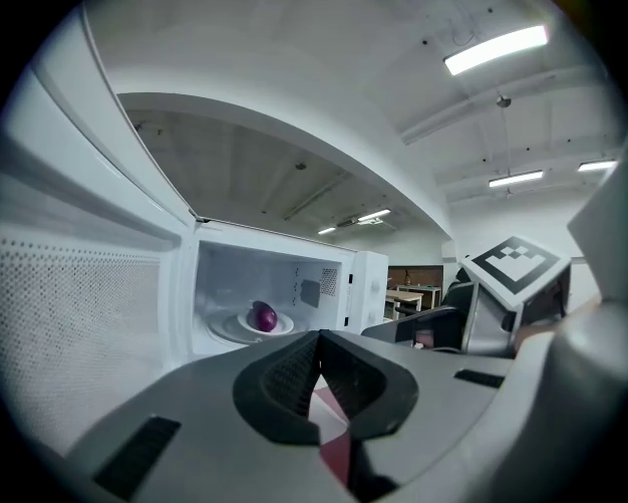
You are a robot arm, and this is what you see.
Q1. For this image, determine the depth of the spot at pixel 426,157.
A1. Around 2.41 m

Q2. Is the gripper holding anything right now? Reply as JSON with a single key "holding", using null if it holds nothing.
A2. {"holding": null}

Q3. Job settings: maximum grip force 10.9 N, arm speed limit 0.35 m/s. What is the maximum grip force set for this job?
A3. 10.9 N

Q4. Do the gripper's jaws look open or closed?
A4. They look closed or nearly closed.

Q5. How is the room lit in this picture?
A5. It is lit by bright white light fixtures on the ceiling.

